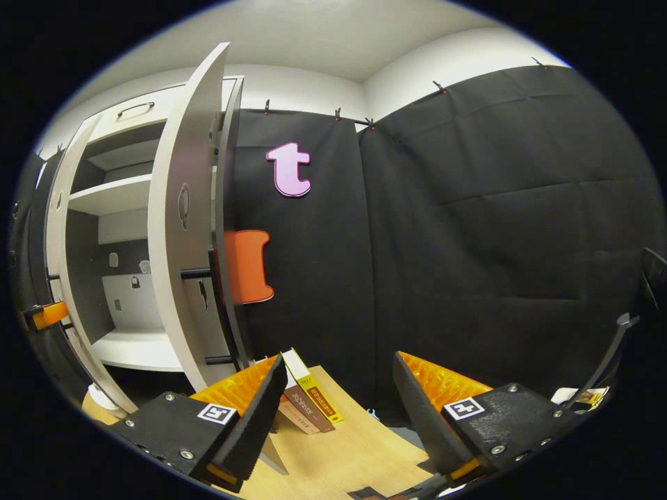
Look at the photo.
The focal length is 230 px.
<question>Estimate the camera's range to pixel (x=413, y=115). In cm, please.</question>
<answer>87.4</answer>
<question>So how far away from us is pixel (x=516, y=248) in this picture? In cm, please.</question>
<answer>53.5</answer>
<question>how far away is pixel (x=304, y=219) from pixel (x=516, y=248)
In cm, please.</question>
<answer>88.0</answer>
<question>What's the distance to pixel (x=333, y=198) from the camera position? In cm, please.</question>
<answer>109.3</answer>
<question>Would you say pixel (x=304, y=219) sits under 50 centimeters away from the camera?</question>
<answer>no</answer>
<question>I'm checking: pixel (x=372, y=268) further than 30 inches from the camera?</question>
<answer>yes</answer>
